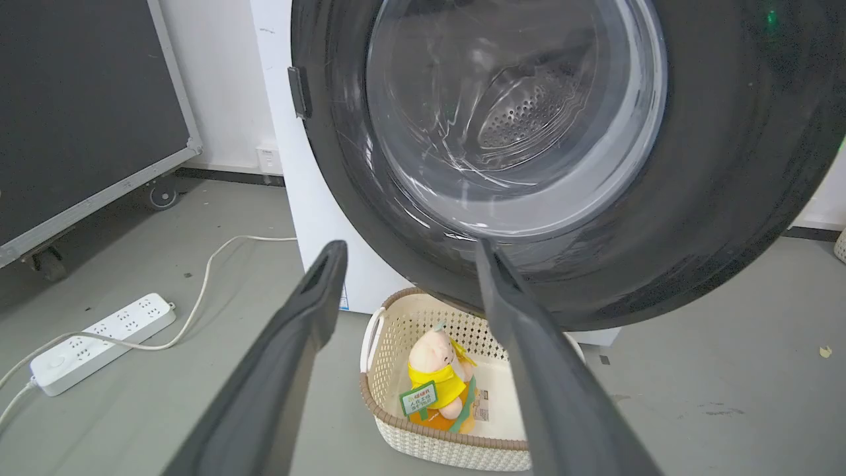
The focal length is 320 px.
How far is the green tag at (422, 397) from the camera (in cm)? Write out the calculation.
Real size ~ 4.8 cm
Edge pixels: (402, 406), (435, 392)
Size in pixels = sqrt((435 - 402)**2 + (406 - 392)**2) = 36 px
Distance = focal length * real size / size in pixels = 320 * 4.8 / 36 = 42.7 cm
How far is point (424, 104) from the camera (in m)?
0.450
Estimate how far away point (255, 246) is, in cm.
92.6
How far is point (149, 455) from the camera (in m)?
0.481
